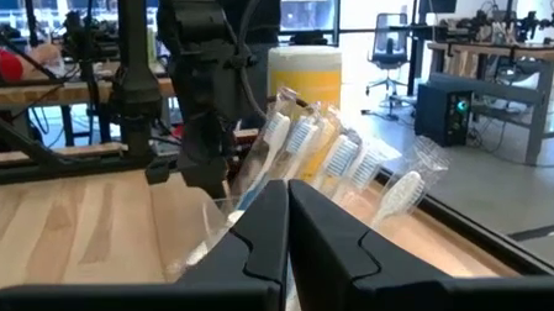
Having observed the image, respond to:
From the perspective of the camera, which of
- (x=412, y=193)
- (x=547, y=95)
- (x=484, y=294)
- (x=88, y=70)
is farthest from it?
(x=547, y=95)

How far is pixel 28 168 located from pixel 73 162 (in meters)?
0.070

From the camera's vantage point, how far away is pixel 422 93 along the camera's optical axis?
136.19 inches

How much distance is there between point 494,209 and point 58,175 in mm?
2311

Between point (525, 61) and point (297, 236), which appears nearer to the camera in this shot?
point (297, 236)

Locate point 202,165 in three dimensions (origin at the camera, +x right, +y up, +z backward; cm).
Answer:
(-8.2, -1.1, -44.0)

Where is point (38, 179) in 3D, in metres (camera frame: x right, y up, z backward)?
(-0.390, -0.040, -0.637)

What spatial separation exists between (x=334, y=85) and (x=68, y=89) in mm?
1302

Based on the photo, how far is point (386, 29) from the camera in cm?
474.4

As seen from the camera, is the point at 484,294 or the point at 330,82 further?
the point at 330,82

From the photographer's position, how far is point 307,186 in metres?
0.102

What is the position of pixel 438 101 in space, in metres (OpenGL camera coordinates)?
(1.291, 0.434, -3.270)

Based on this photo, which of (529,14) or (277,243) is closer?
(277,243)

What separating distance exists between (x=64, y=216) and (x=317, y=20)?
463.4 cm

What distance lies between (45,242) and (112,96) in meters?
0.286

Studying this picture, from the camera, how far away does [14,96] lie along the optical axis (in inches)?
56.75

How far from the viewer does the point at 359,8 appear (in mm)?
4838

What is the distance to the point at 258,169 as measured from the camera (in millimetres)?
361

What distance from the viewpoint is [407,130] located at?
3.655 meters

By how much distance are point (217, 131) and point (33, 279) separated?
0.798ft

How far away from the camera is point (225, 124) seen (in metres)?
0.447

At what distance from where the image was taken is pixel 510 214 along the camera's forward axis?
2.264 meters

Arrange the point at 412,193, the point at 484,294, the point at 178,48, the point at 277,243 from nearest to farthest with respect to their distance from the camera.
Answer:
1. the point at 484,294
2. the point at 277,243
3. the point at 412,193
4. the point at 178,48
